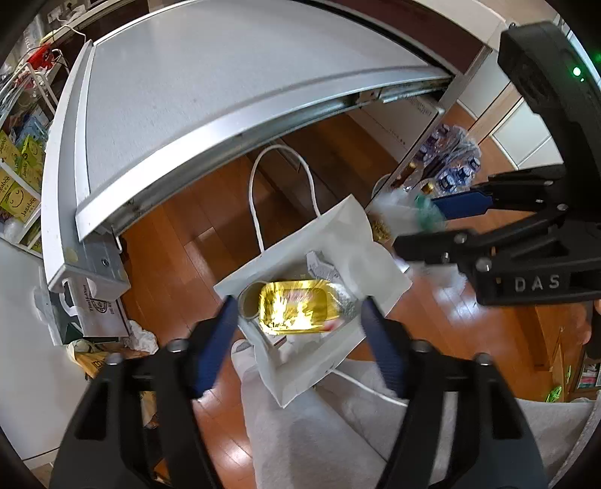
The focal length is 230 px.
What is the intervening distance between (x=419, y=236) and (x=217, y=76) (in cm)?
17.4

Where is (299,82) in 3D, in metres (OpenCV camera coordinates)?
(0.001, -0.112, 0.130)

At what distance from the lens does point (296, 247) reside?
37.8 cm

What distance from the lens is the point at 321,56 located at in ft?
0.485

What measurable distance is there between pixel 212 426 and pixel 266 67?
0.964m

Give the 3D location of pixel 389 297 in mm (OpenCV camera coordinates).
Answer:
(133, 75, 312)

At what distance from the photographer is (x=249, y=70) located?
131mm

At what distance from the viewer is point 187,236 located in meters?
0.808

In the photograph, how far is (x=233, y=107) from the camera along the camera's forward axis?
11.5 cm

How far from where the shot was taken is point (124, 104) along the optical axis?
0.113 metres

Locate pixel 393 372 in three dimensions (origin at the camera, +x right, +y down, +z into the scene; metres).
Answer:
(0.037, 0.049, 0.074)

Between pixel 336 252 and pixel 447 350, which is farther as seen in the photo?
pixel 447 350

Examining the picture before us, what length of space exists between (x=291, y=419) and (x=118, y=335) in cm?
62.5

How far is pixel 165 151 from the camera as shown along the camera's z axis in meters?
0.094

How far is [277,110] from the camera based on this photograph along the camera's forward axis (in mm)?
109

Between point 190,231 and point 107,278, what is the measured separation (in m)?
0.794

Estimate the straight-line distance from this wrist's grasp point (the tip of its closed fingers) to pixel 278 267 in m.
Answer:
0.293

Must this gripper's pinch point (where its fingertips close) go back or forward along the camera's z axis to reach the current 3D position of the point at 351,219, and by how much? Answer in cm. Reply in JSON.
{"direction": "forward", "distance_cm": 22.5}

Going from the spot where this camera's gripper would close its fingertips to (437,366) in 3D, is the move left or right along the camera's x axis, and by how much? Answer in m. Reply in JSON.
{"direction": "right", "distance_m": 0.051}

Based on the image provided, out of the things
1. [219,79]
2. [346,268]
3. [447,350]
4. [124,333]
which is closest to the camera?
[219,79]

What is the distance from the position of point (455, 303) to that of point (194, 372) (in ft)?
3.645

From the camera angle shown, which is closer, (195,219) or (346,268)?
(346,268)

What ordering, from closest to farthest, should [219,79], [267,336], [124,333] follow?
1. [219,79]
2. [267,336]
3. [124,333]

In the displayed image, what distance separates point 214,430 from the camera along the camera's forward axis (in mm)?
599

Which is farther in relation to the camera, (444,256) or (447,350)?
(447,350)

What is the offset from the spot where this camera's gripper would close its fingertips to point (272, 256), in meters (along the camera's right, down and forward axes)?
(-0.036, -0.019, 0.201)

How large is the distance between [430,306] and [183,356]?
995 millimetres
